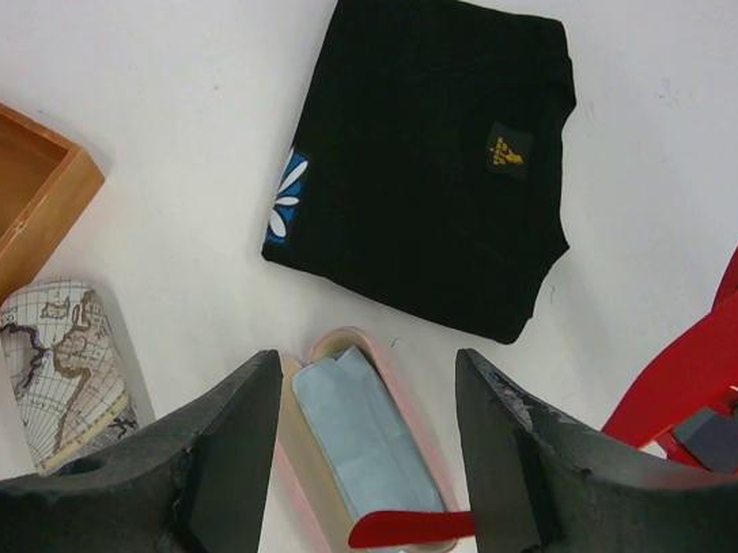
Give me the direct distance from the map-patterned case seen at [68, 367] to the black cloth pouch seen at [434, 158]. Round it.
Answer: 29 centimetres
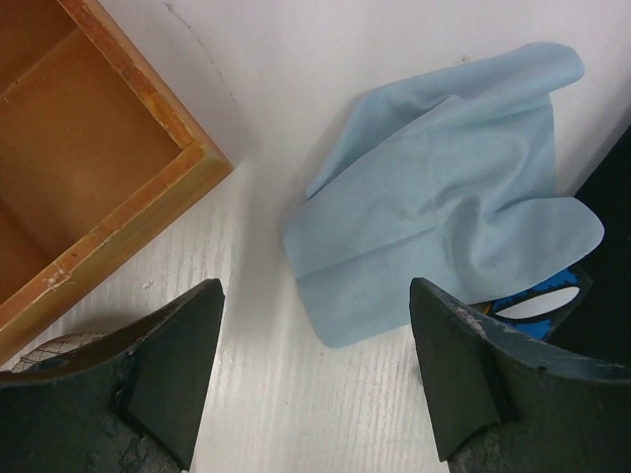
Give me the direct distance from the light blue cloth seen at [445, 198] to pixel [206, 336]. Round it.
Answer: 11 centimetres
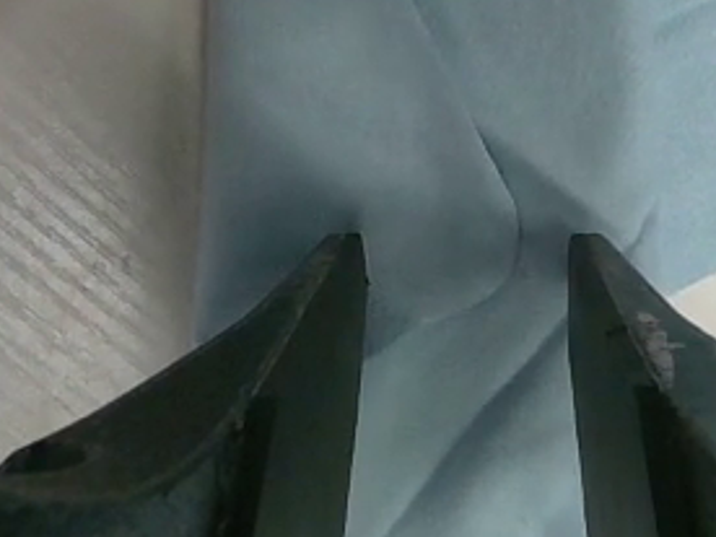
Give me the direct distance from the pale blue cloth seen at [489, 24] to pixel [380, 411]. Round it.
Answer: 6 centimetres
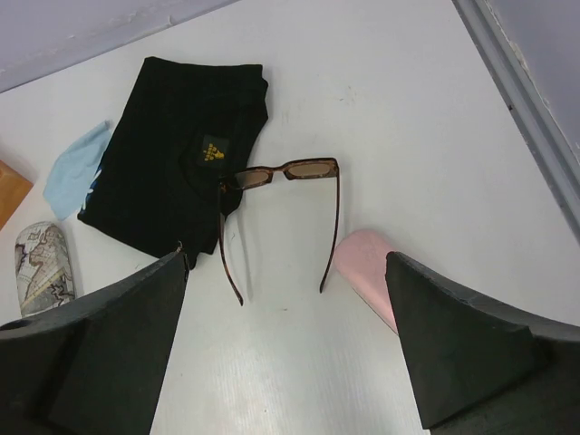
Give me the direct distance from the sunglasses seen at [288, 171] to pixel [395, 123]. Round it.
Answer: 15 centimetres
